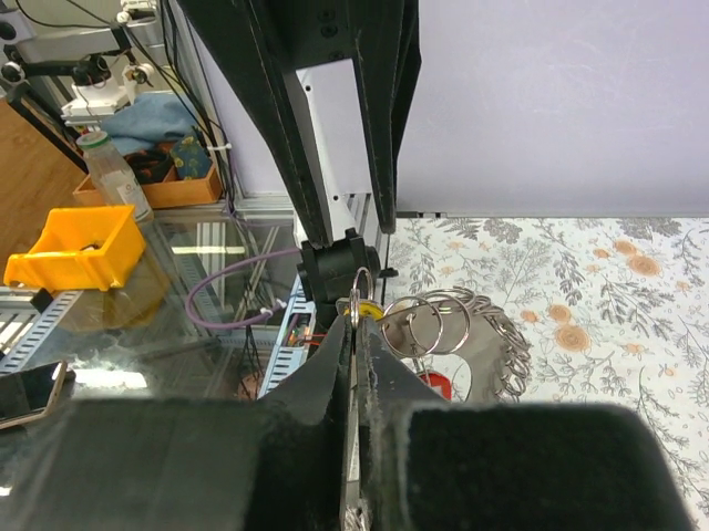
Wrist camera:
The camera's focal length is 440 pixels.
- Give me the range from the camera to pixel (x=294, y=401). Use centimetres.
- ~7.6 cm.
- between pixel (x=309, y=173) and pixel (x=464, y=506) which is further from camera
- Pixel (x=309, y=173).
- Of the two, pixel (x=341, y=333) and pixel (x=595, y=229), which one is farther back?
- Pixel (x=595, y=229).
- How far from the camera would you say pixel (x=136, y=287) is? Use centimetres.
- ~66.7 cm.
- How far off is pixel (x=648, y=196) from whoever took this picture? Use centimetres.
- ~72.2 cm.
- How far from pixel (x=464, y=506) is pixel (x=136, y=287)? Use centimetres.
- ~72.8 cm.
